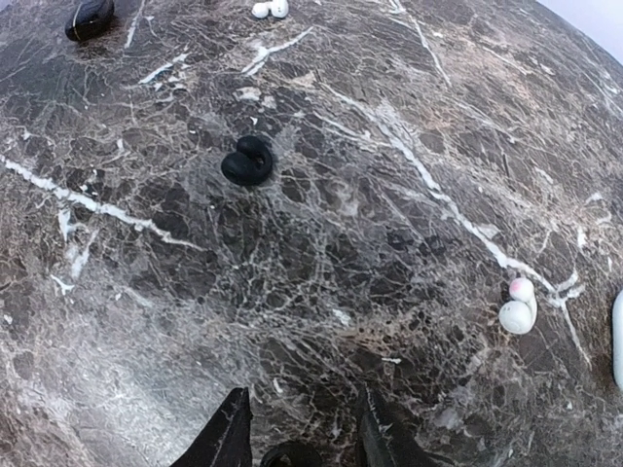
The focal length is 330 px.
**Question:** Loading items starting from the right side of the image, is the white earbud at <518, 313> loaded before or after the black earbud at <247, 167>?
Options: before | after
**Answer:** before

**Question:** If a horizontal line swept up the image from its bottom edge, which would it touch first, the white earbud at <518, 313> or the black earbud at <247, 167>?
Options: the white earbud | the black earbud
**Answer:** the white earbud

**Question:** From which side of the photo should a sideways-moving cover start so that the black earbud at <247, 167> stays visible longer than the white earbud at <518, 313>, left or right?
Options: left | right
**Answer:** right

